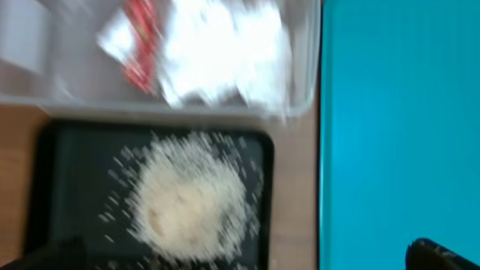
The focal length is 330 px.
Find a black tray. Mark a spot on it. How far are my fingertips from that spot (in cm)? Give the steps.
Where the fingertips would meet: at (245, 251), depth ≈ 9.5 cm
Black tray: at (80, 146), depth ≈ 40.6 cm
Ahead = object depth - fingertip depth = 40.6 - 9.5 = 31.1 cm
Right of the fingertips ≈ -20.5 cm
Down from the fingertips ≈ -1.8 cm
Total distance = √(ahead² + right² + down²) = √(31.1² + (-20.5)² + (-1.8)²) = 37.3 cm
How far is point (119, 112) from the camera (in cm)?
40.7
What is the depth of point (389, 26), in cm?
42.0
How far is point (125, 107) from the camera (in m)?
0.409
